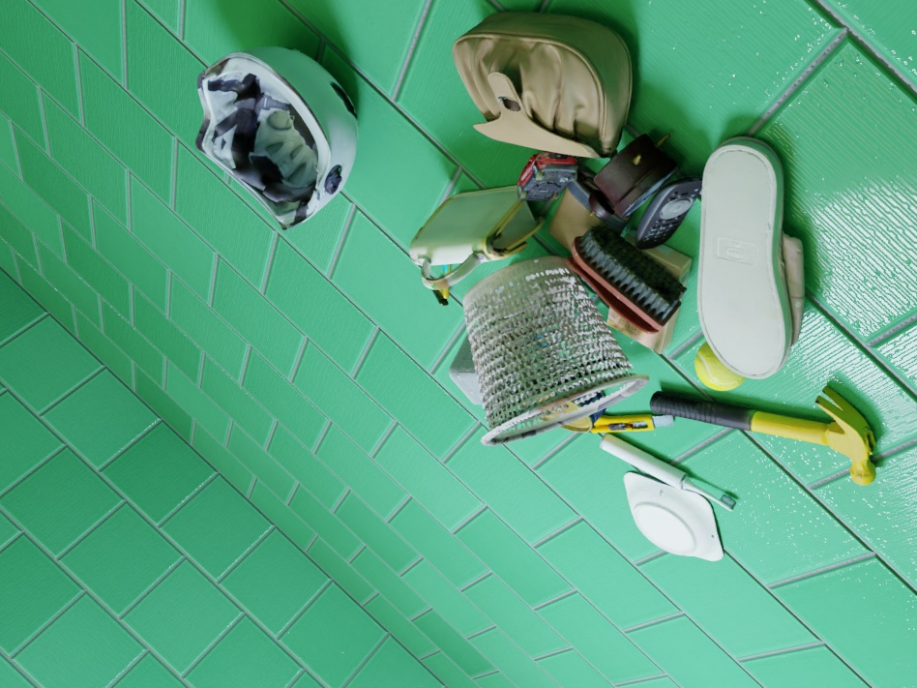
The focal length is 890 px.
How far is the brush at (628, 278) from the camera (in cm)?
103.7
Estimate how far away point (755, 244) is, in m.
0.919
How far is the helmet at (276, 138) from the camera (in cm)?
121.9
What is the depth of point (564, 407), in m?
1.320
